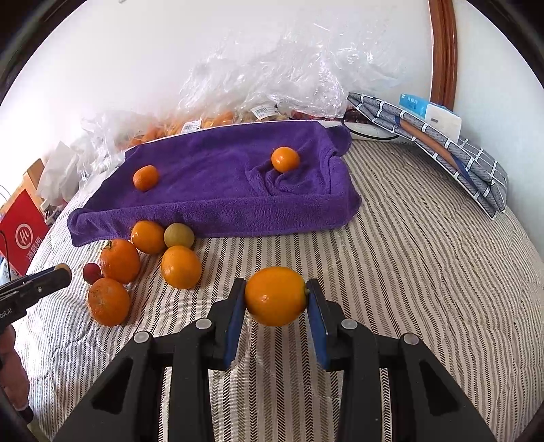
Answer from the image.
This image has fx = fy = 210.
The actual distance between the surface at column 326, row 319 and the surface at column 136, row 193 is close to 29.6 cm.
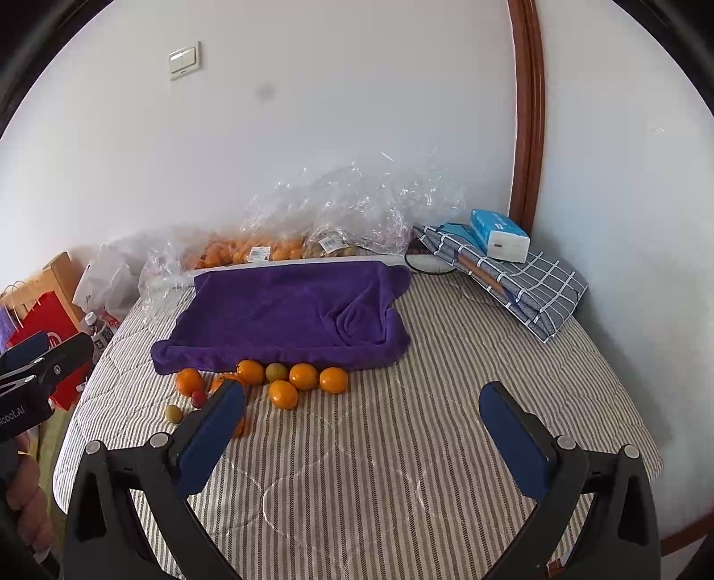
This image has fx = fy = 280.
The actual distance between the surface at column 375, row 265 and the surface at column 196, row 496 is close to 43.1 cm.
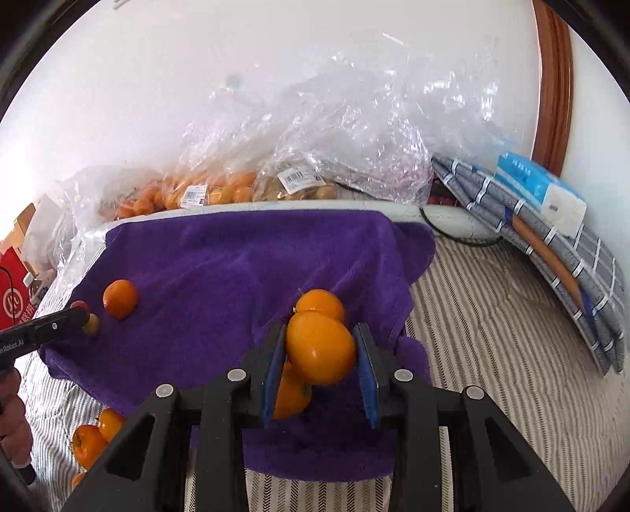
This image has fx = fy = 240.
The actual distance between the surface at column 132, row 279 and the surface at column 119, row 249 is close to 5.6 cm.
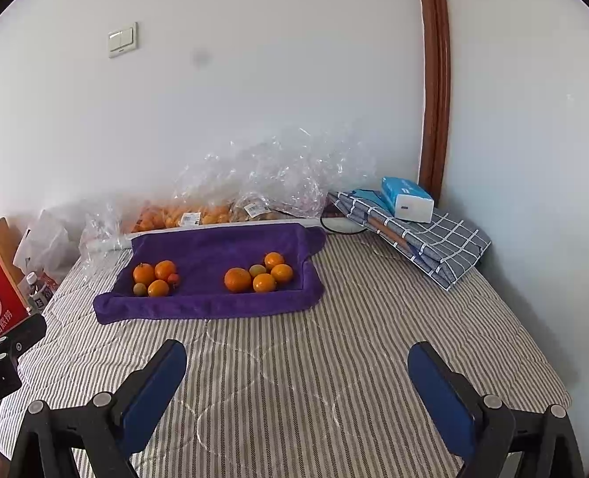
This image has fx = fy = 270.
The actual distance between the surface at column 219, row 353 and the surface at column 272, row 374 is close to 7.8 cm.
